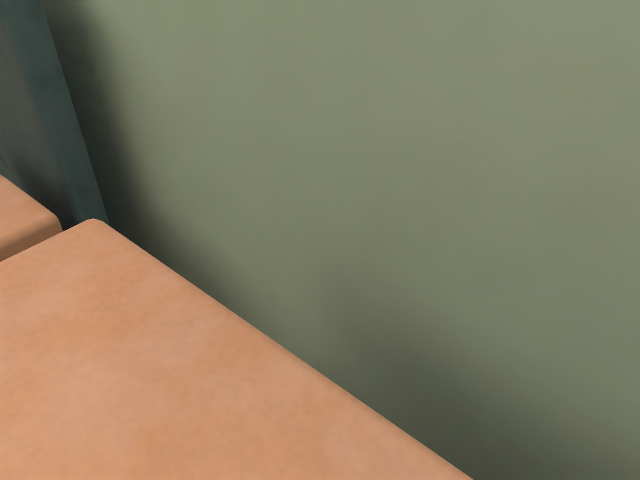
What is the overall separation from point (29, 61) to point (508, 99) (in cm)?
55.9

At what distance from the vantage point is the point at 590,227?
0.338 metres

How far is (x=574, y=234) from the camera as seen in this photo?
0.348 metres

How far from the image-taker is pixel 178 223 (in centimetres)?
73.7

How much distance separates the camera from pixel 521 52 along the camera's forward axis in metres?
0.313

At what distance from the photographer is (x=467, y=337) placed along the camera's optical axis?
1.523ft

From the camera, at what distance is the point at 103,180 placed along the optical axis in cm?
84.0

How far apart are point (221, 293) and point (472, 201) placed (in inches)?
18.49

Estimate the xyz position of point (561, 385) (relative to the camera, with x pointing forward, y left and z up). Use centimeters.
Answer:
(42.0, -20.5, -12.3)

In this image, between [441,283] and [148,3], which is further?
[148,3]

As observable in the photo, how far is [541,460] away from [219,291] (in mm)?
481

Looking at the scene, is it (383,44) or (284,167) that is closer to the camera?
(383,44)

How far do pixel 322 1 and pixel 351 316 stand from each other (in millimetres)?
329

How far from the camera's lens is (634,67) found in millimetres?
278

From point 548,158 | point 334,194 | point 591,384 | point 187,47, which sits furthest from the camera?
point 187,47

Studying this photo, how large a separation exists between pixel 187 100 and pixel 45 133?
8.83 inches

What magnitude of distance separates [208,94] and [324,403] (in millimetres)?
392

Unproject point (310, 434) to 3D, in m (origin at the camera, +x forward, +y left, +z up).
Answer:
(0.247, 0.005, -0.097)

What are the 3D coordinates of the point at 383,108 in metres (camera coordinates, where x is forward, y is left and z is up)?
(0.401, -0.051, 0.107)

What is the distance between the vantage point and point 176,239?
2.517ft

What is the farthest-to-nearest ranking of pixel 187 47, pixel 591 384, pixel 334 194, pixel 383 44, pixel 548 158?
pixel 187 47 → pixel 334 194 → pixel 591 384 → pixel 383 44 → pixel 548 158

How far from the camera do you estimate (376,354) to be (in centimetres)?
57.2

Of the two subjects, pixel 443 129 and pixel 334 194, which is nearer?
pixel 443 129
